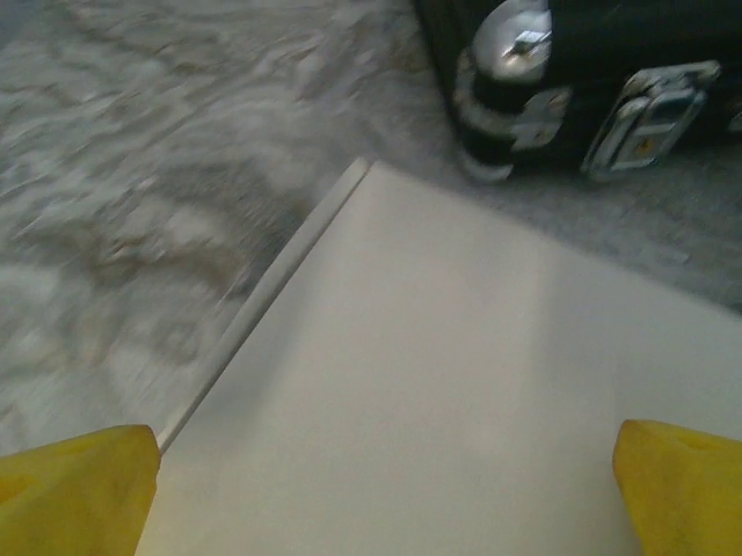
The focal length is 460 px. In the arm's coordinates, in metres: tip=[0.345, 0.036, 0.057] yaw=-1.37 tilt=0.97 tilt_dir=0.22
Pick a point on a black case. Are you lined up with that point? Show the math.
Black case: pixel (565, 116)
Going straight down, the gripper lands at: (383, 454)
Gap right in the picture ≈ 0.054 m
Gap up in the picture ≈ 0.094 m
Picture right, in the arm's axes = (cos(yaw), sin(yaw)) = (cos(-1.37), sin(-1.37)) = (0.199, -0.980)
Picture up, in the arm's axes = (-sin(yaw), cos(yaw)) = (0.980, 0.199)
Move = gap right × picture right + gap up × picture up = 0.054 × (0.199, -0.980) + 0.094 × (0.980, 0.199) = (0.103, -0.034) m
Target = tip + move = (0.345, 0.036) + (0.103, -0.034) = (0.448, 0.002) m
Distance to move = √(0.103² + (-0.034)²) = 0.108 m
Lined up (within 0.02 m)? 0.108 ≥ 0.02, so no
